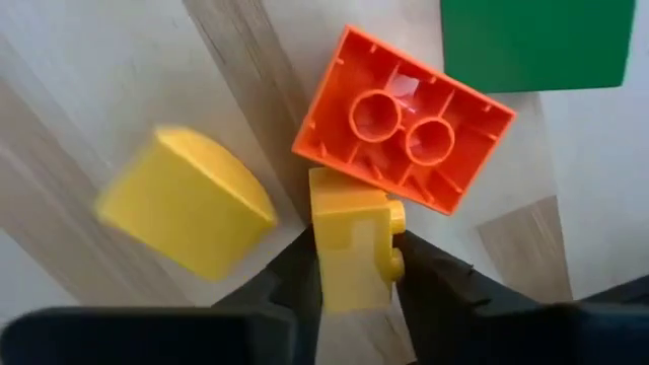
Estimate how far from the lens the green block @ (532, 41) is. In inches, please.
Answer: 3 in
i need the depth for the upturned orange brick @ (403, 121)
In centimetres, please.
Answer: 9 cm
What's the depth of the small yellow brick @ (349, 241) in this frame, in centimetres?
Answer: 9 cm
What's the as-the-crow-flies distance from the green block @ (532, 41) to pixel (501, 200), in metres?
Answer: 0.06 m
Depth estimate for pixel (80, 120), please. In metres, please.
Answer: 0.10 m
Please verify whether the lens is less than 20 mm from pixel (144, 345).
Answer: No
